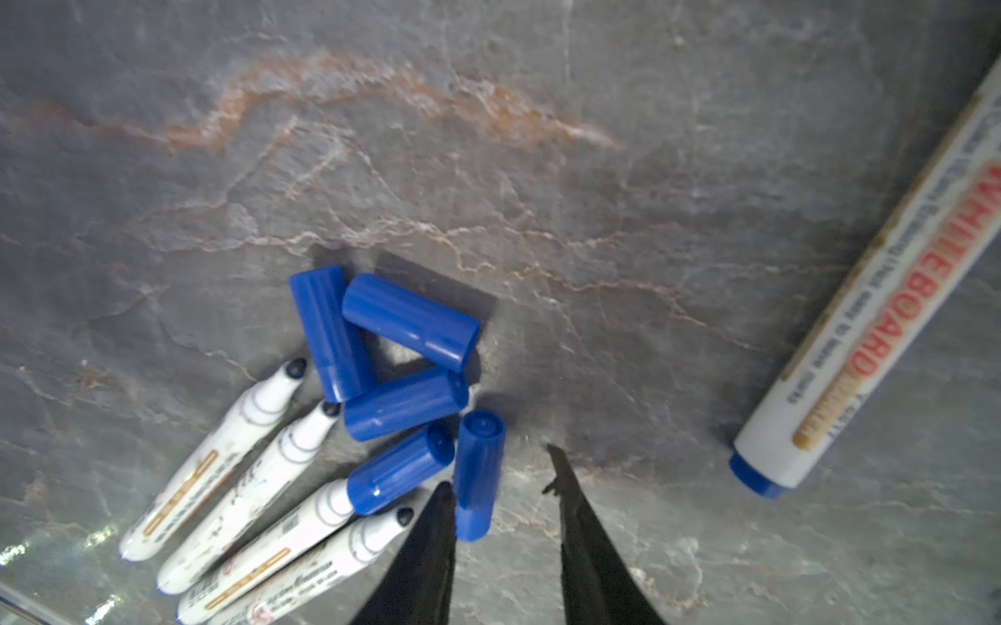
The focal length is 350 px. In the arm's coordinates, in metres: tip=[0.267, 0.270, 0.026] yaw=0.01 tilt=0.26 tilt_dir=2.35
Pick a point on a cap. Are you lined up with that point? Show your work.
Cap: at (398, 467)
Going straight down, the gripper lands at: (511, 461)
Gap right in the picture ≈ -0.032 m
Gap up in the picture ≈ 0.002 m
Picture right, in the arm's axes = (cos(yaw), sin(yaw)) = (cos(0.01), sin(0.01)) = (1.000, 0.010)
Picture up, in the arm's axes = (-sin(yaw), cos(yaw)) = (-0.010, 1.000)
Move = gap right · picture right + gap up · picture up = -0.032 · (1.000, 0.010) + 0.002 · (-0.010, 1.000) = (-0.032, 0.002) m
Goal = tip + move = (0.267, 0.270) + (-0.032, 0.002) = (0.235, 0.272) m
Length of the move = √((-0.032)² + 0.002²) = 0.032 m
Lined up (within 0.02 m)? 0.032 ≥ 0.02, so no
